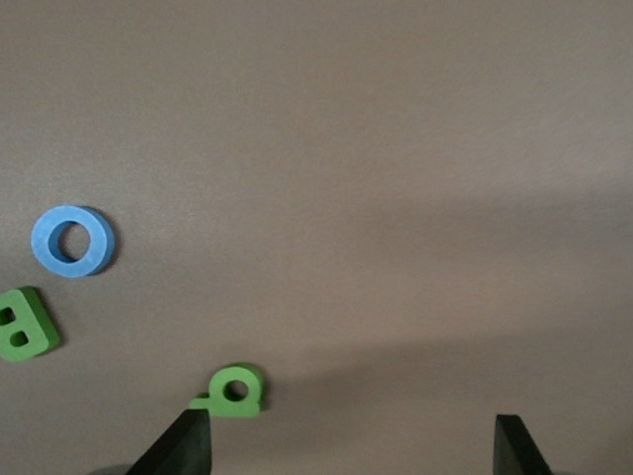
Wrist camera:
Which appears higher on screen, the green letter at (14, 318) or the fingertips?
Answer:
The green letter at (14, 318).
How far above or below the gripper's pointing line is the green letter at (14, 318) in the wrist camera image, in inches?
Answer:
1.1 in up.
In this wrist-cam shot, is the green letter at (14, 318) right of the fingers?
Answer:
No.
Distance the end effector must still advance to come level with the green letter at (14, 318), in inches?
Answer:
2.4 in.
